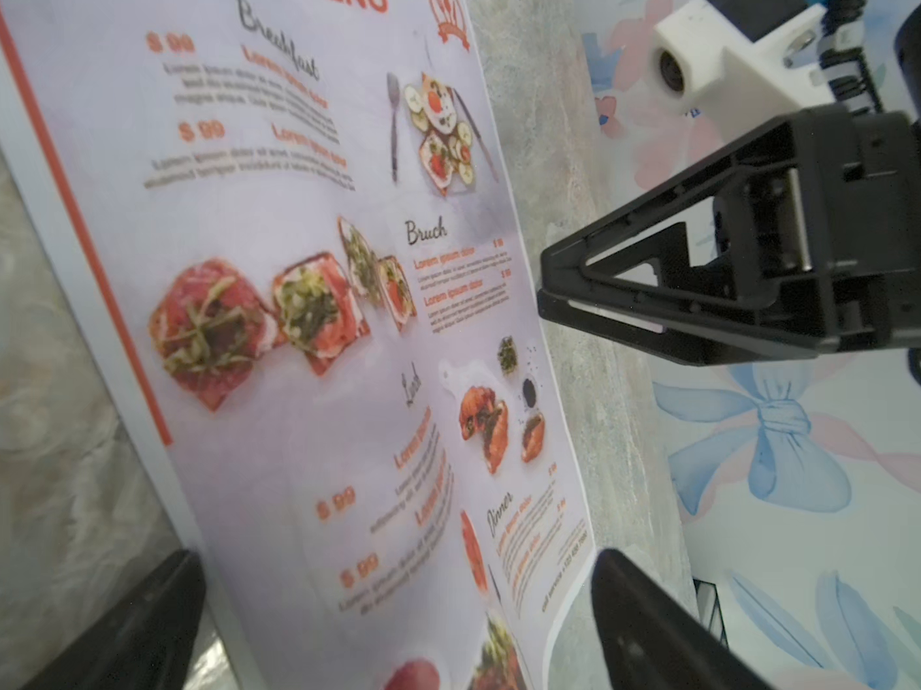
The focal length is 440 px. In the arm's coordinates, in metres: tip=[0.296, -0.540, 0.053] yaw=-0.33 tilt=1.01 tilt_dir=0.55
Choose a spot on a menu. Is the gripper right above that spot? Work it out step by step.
Menu: at (230, 84)
Going straight down, the gripper lands at: (315, 543)
Offset right in the image ≈ -0.033 m
Offset up in the image ≈ 0.114 m
Image right, in the arm's axes = (cos(yaw), sin(yaw)) = (cos(-0.33), sin(-0.33)) = (0.946, -0.324)
Image up, in the arm's axes = (-sin(yaw), cos(yaw)) = (0.324, 0.946)
Move = offset right × image right + offset up × image up = -0.033 × (0.946, -0.324) + 0.114 × (0.324, 0.946) = (0.006, 0.119) m
Target = tip + move = (0.296, -0.540) + (0.006, 0.119) = (0.302, -0.421) m
Length of the move = √(0.006² + 0.119²) = 0.119 m
Lined up (within 0.02 m)? 0.119 ≥ 0.02, so no
